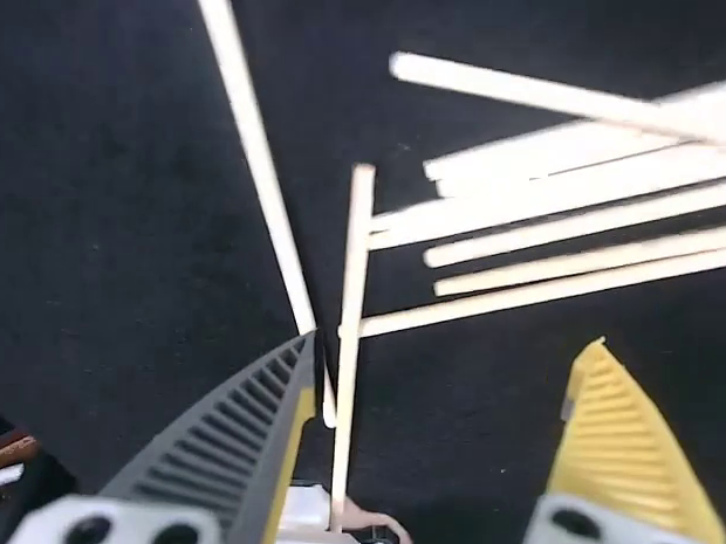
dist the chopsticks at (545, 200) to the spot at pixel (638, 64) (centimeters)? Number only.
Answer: 3.9
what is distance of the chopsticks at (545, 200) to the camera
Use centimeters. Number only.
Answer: 14.8
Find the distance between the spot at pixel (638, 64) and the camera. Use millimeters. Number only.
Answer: 132
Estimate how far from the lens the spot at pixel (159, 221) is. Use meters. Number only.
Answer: 0.157
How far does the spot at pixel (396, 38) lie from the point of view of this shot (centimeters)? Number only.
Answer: 12.8
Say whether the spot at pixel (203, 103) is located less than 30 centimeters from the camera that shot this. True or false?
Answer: True
